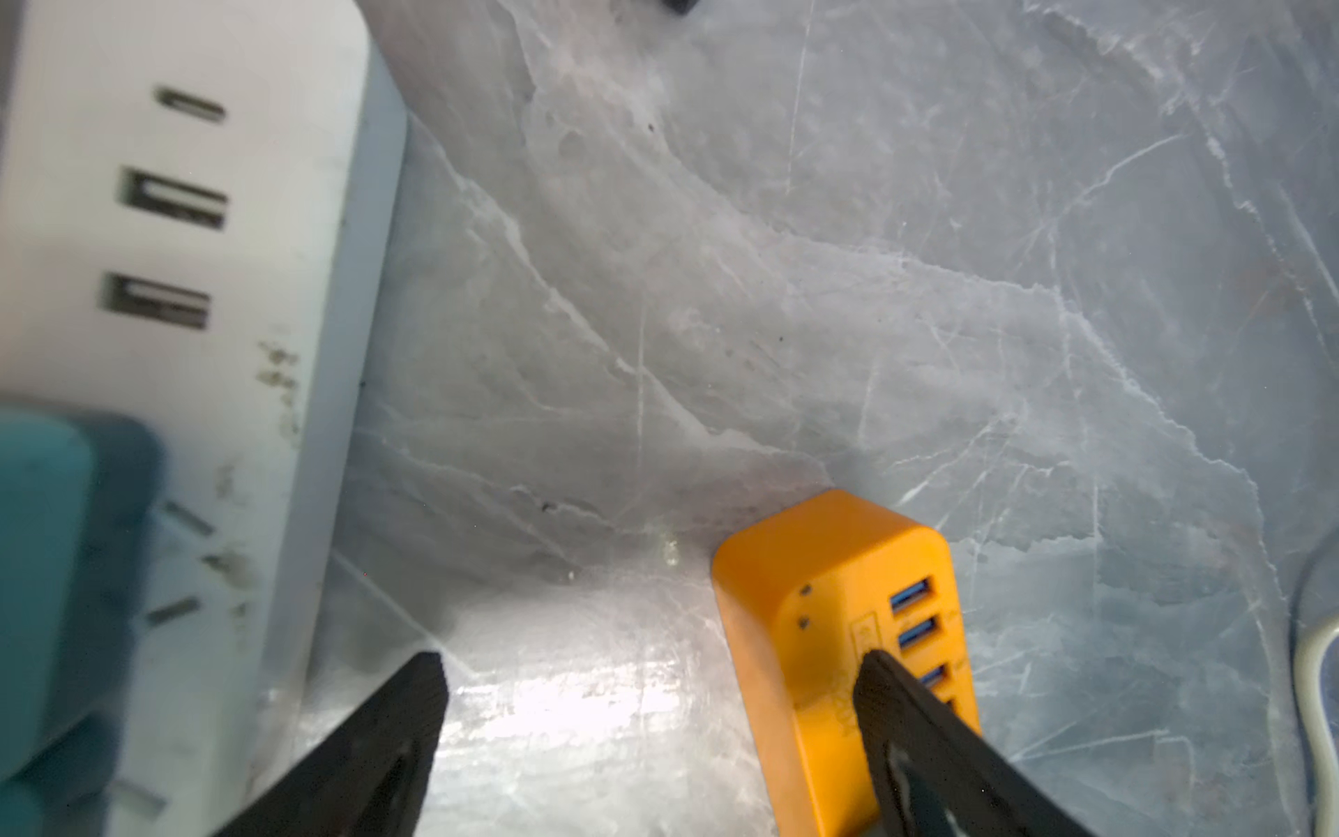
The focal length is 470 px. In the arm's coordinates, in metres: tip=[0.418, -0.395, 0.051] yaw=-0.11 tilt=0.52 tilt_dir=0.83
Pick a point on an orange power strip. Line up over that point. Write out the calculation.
Orange power strip: at (834, 582)
Going straight down, the gripper lands at: (622, 617)
Offset right in the picture ≈ 0.039 m
Offset up in the picture ≈ 0.015 m
Picture right, in the arm's axes = (cos(yaw), sin(yaw)) = (cos(-0.11), sin(-0.11)) = (0.994, -0.110)
Picture up, in the arm's axes = (-sin(yaw), cos(yaw)) = (0.110, 0.994)
Move = offset right × picture right + offset up × picture up = 0.039 × (0.994, -0.110) + 0.015 × (0.110, 0.994) = (0.040, 0.011) m
Goal = tip + move = (0.418, -0.395) + (0.040, 0.011) = (0.458, -0.384) m
Distance to move = √(0.040² + 0.011²) = 0.041 m
Lined up before the move (within 0.02 m)? 0.041 ≥ 0.02, so no
